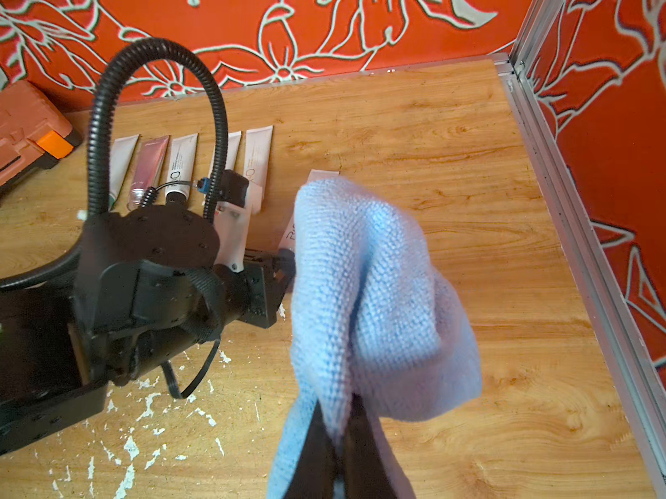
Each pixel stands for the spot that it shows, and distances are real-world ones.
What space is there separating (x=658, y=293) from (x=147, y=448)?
626mm

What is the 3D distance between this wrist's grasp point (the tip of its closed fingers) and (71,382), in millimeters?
176

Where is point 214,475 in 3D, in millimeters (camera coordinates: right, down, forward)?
(-129, 232, 316)

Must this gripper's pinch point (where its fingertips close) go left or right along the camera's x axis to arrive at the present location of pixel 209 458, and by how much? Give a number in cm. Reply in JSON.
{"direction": "left", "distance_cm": 14.2}

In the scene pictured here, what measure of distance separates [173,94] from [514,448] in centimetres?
78.5

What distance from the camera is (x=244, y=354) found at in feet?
1.19

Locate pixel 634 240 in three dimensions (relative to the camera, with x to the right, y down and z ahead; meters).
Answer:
(0.385, -0.010, 0.346)

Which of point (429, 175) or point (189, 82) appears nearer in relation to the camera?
point (429, 175)

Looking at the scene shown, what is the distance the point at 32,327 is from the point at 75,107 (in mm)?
691

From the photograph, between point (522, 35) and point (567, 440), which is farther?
point (522, 35)

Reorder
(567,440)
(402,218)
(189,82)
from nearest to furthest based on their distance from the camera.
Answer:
(402,218), (567,440), (189,82)

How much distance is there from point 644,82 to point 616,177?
0.10 metres

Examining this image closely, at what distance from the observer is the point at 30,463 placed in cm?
34.5

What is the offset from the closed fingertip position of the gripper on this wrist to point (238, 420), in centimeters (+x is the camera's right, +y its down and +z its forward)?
(-11.3, 13.8, 23.8)

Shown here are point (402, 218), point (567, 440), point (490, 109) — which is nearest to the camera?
point (402, 218)

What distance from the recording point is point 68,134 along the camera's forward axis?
1.752 ft

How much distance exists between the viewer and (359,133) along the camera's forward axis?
0.48m

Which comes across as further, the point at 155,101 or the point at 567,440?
the point at 155,101

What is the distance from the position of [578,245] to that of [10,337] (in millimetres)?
580

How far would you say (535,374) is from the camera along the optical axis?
1.020 feet

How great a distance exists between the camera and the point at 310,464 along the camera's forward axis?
6.3cm

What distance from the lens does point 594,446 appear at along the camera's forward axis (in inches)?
11.05

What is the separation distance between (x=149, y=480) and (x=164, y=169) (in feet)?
1.39

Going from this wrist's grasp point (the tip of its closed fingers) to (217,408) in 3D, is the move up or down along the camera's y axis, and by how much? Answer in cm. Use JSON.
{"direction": "down", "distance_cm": 12.8}

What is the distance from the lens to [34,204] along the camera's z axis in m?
0.51

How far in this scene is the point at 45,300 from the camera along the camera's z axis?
0.600ft

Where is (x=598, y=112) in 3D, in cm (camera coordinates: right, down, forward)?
(37.7, -18.1, 38.2)
